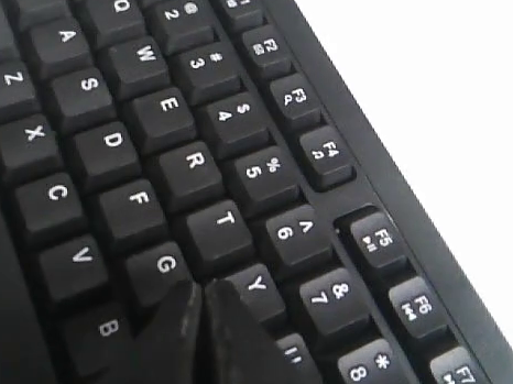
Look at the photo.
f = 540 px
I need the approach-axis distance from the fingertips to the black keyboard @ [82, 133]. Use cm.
4.5 centimeters along the approach axis.
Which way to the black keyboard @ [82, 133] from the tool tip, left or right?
For the black keyboard @ [82, 133], it's left.
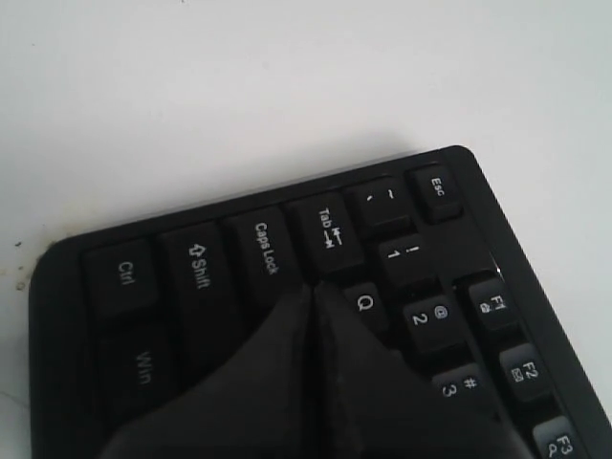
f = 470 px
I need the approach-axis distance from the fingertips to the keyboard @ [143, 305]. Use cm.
0.6 centimeters along the approach axis.
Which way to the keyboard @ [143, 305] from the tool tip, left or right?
For the keyboard @ [143, 305], it's left.
